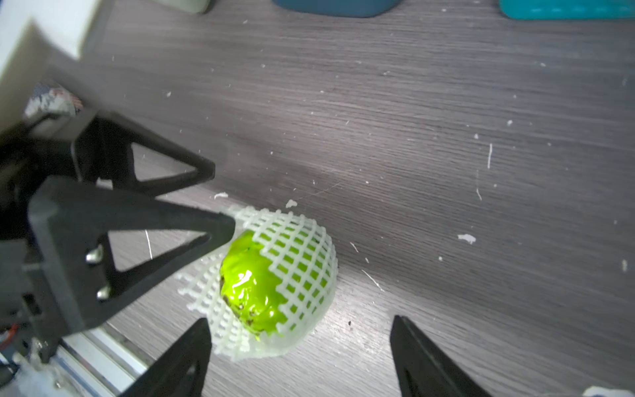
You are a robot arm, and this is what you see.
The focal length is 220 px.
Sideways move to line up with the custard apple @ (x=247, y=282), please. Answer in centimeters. left: 3.2 centimetres
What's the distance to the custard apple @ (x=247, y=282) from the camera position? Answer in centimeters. 11.8 centimetres
